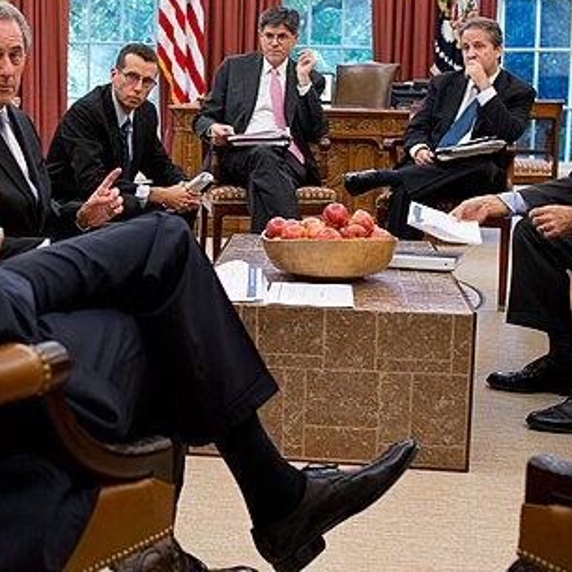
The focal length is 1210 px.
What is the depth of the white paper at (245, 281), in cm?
356.2
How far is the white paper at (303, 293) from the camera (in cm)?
349.8
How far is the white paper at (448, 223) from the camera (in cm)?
412.1
